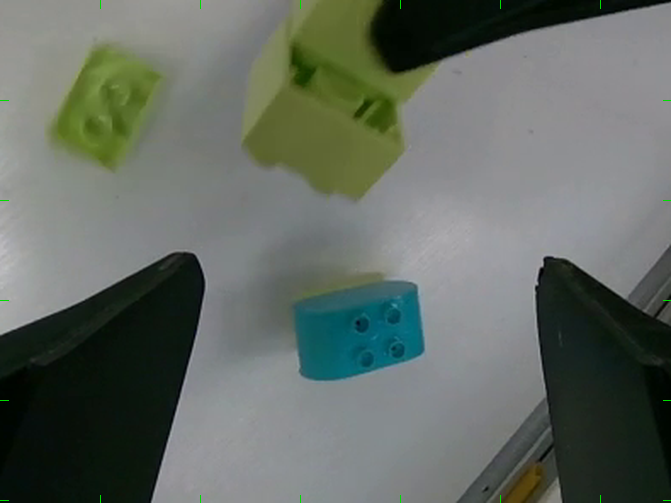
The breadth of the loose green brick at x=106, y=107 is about 3.3 centimetres.
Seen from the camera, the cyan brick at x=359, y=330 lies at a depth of 29.6 centimetres.
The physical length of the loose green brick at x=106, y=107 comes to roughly 5.3 centimetres.
